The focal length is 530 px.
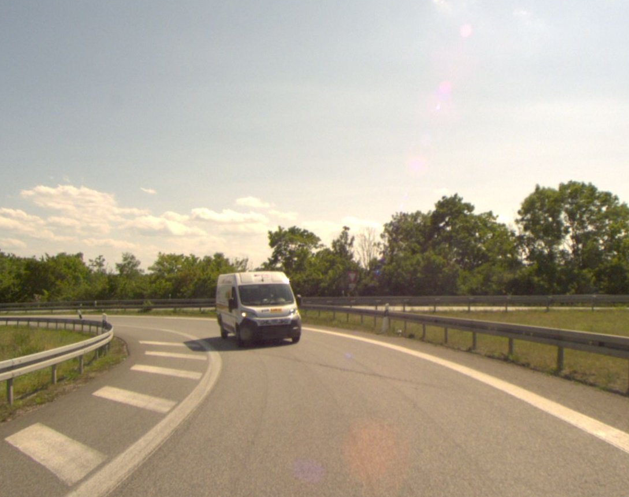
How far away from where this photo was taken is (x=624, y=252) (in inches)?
1318

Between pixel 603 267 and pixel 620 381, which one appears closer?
pixel 620 381

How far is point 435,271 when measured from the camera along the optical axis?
41695mm

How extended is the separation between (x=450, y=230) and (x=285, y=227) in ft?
74.1

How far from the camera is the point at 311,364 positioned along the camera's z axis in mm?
12538

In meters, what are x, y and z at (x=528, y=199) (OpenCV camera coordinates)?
(17.60, -3.94, 41.78)

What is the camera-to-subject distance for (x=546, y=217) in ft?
136

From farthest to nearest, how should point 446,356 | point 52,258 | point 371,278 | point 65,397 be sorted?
point 52,258 > point 371,278 > point 446,356 > point 65,397

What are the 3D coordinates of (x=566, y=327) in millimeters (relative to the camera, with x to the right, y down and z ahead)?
(8902, 2755, 17422)

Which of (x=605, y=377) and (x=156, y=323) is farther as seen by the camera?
(x=156, y=323)

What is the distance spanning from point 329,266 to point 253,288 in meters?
35.9

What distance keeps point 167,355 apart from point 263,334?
10.4 feet

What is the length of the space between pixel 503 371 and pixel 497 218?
4189 centimetres

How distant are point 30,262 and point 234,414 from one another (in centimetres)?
8217

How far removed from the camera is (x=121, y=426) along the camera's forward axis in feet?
24.5

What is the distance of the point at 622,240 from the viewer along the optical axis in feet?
113

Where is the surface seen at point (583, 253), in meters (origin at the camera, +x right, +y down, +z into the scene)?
(18.58, 0.36, 34.46)

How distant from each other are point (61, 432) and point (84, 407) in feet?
5.96

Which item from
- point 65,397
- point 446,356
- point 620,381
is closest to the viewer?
point 620,381

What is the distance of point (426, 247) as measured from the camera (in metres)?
47.7

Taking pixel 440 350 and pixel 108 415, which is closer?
pixel 108 415

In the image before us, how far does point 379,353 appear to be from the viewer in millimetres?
13764

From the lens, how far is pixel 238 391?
9587mm
